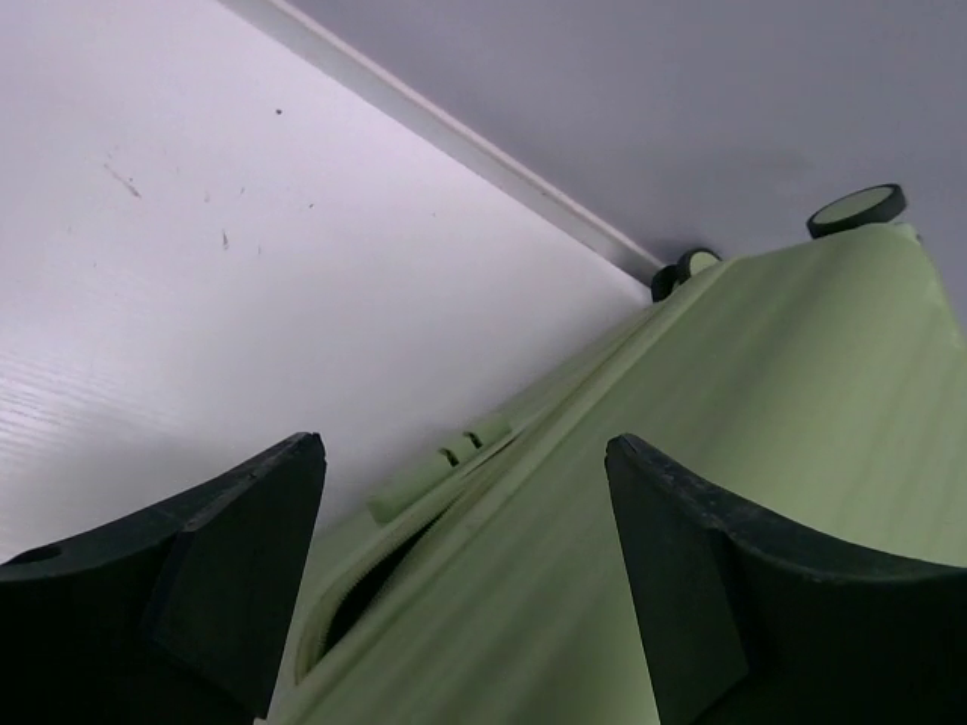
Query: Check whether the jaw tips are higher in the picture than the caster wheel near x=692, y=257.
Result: No.
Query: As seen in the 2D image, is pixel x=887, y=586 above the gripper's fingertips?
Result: No.
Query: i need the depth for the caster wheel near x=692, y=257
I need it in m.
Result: It's roughly 0.511 m from the lens.
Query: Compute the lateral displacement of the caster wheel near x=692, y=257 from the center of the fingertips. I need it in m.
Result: Close to 0.185 m to the right.
